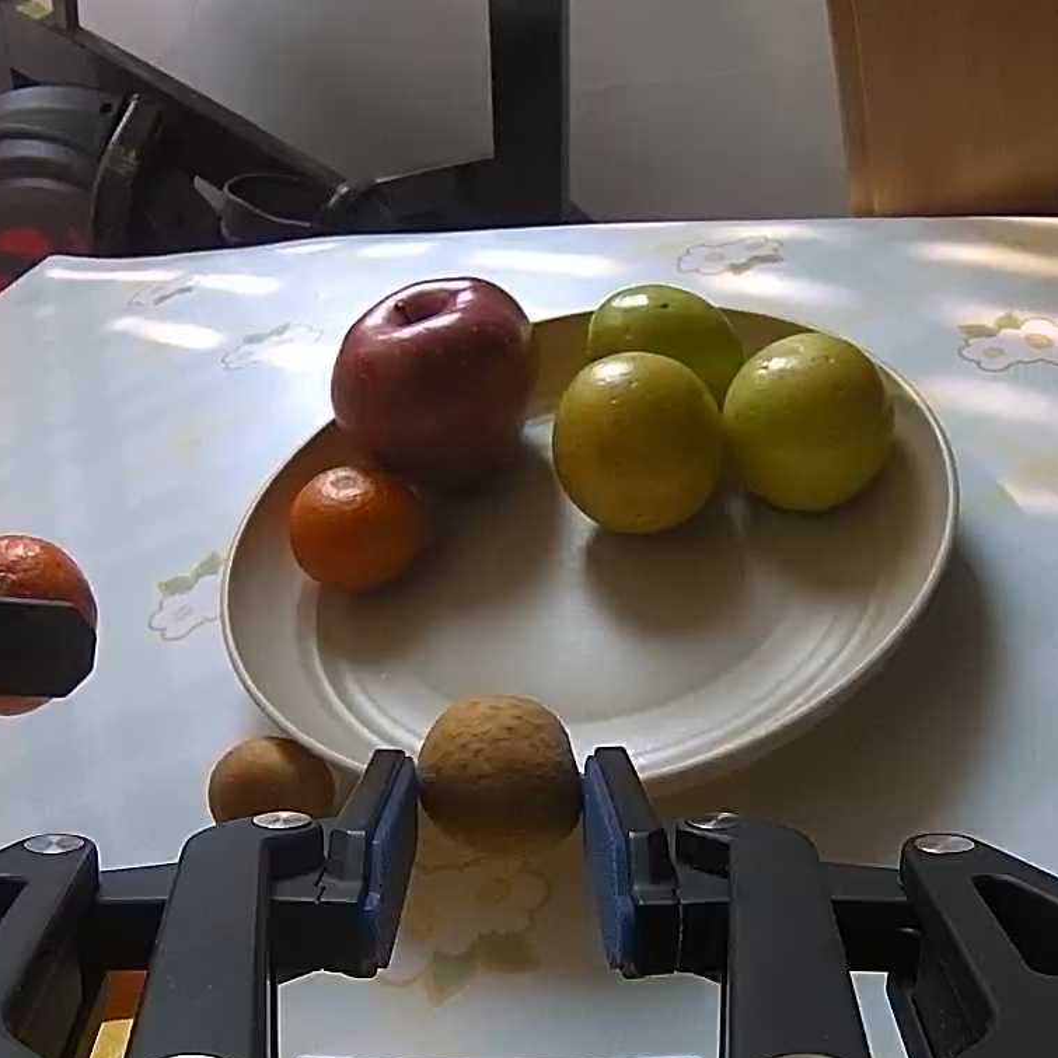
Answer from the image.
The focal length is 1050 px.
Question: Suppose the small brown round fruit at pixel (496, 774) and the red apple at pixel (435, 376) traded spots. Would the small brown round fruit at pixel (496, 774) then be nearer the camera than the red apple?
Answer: no

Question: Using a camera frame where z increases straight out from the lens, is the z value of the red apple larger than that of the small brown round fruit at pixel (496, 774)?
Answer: yes

